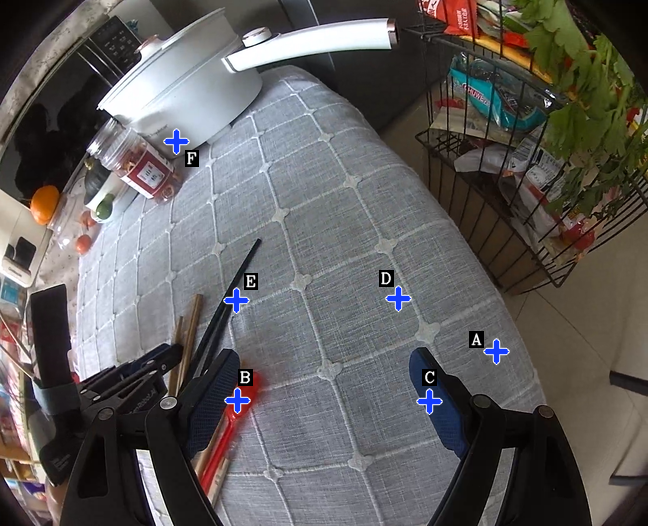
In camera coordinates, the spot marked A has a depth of 13 cm.
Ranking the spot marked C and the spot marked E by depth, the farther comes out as the spot marked E.
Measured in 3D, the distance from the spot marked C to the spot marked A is 8 cm.
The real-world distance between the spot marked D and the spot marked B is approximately 14 cm.
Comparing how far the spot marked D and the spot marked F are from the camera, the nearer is the spot marked D.
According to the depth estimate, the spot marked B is 17 cm from the camera.
